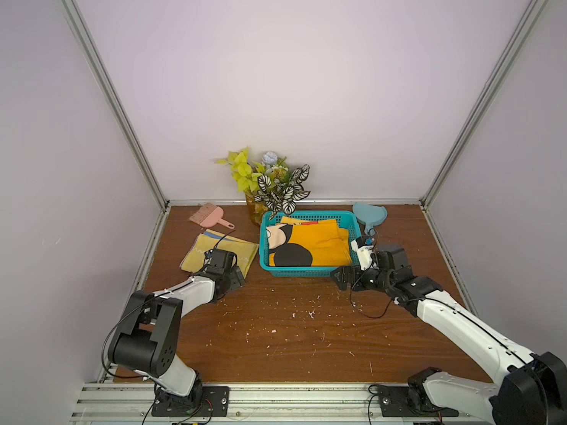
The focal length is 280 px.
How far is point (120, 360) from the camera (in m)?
0.461
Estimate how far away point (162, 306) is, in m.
0.510
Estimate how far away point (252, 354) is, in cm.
83.4
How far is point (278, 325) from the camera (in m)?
0.888
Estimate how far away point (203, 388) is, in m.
0.772
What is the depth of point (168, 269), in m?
1.022
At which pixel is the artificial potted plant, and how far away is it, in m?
(273, 185), 0.928 m
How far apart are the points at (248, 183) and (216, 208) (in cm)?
34.3
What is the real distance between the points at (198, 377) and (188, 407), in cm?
7.8
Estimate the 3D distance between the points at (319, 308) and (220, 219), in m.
0.552
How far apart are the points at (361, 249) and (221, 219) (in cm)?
63.6
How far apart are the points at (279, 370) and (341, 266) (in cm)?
35.7
